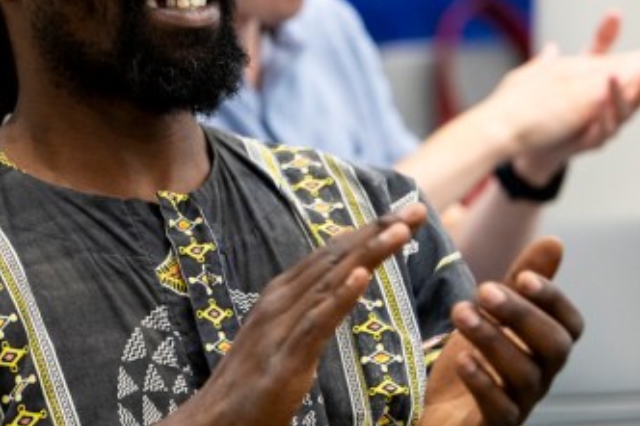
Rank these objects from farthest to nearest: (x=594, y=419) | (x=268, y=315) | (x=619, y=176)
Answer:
1. (x=619, y=176)
2. (x=594, y=419)
3. (x=268, y=315)

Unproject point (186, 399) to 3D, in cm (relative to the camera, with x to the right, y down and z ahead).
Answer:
(-11, 15, 369)

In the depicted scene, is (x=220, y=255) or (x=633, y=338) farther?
(x=633, y=338)

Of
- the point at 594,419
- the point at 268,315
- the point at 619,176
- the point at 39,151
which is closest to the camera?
the point at 268,315

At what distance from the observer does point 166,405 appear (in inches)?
144

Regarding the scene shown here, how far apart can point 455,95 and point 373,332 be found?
577cm

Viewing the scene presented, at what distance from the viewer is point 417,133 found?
383 inches

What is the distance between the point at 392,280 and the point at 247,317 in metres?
0.43

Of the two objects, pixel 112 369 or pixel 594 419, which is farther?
pixel 594 419

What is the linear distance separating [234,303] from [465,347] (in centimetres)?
35

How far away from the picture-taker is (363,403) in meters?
3.84

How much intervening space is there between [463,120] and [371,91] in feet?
2.52

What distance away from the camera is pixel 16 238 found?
147 inches

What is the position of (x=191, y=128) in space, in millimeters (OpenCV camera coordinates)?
(-112, -74, 4018)

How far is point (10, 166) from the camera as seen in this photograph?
3.87 m

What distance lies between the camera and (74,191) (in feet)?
12.6

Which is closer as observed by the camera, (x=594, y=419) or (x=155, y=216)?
(x=155, y=216)

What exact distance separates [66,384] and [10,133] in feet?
1.30

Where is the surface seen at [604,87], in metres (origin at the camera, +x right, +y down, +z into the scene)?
(0.34, -0.15, 5.60)

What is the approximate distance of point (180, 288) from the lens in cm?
378

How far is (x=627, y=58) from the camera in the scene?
18.5 ft

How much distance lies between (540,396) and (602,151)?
3842 mm

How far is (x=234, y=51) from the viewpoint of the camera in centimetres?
385
